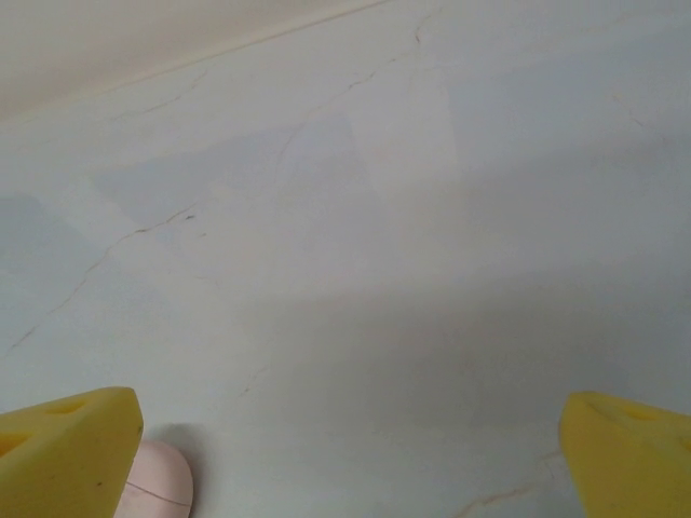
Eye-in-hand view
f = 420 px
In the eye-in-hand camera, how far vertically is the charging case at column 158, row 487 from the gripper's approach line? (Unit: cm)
8.5 down
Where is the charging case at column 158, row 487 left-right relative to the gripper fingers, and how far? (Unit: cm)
7.6 to the left
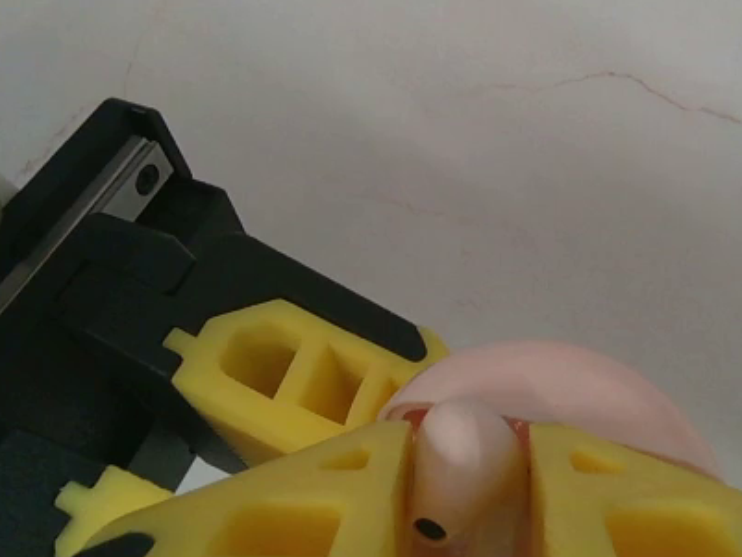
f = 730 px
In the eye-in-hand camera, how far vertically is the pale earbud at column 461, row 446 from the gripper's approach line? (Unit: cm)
1.2 up
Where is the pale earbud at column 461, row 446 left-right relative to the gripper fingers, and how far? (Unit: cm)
0.1 to the left
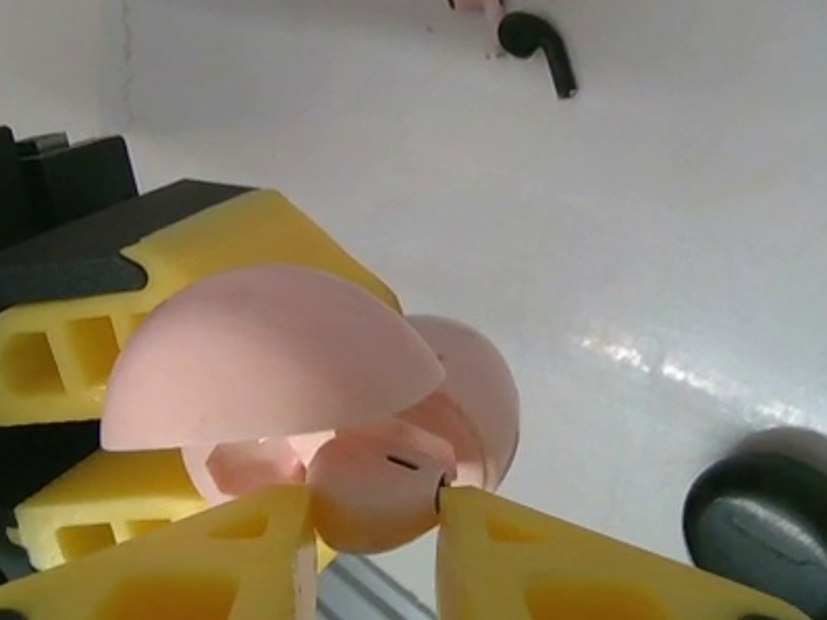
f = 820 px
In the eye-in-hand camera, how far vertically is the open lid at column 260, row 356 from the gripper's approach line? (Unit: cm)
1.9 up
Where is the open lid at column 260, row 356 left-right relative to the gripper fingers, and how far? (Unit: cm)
1.3 to the left
